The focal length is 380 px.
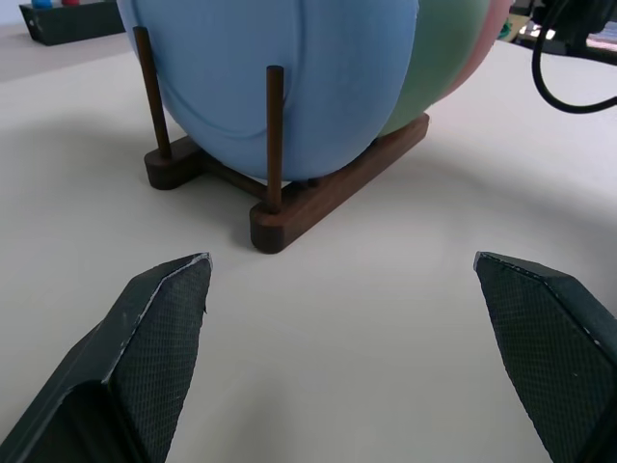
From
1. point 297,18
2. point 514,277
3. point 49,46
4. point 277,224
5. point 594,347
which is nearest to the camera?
point 594,347

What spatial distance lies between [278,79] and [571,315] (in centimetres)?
14.9

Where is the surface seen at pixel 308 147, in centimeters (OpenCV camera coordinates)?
(0.0, -4.6, 20.3)

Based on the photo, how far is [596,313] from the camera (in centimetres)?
6.7

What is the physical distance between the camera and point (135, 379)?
6.1 cm

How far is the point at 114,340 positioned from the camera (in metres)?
0.061

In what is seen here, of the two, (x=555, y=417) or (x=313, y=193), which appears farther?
(x=313, y=193)

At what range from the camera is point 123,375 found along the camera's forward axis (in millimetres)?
58

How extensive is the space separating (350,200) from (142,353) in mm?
225

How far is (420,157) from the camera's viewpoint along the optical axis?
0.333m

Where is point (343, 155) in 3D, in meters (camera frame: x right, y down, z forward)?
(0.020, -0.043, 0.213)

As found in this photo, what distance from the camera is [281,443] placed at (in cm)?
13.6

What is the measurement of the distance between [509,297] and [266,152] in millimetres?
162

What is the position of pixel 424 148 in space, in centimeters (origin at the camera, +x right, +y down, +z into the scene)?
(10.6, -7.8, 34.6)

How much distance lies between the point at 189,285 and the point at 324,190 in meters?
0.177

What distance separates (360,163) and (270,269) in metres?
0.115

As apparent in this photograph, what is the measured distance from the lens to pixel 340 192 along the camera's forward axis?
26.9 cm

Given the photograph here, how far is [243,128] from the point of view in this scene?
8.53 inches

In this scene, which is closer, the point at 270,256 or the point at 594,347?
the point at 594,347

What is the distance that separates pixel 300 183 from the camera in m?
0.251

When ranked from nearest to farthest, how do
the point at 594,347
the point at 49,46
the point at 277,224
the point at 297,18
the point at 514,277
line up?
the point at 594,347, the point at 514,277, the point at 297,18, the point at 277,224, the point at 49,46

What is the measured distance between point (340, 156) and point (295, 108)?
41 millimetres

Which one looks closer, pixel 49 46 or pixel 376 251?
pixel 376 251
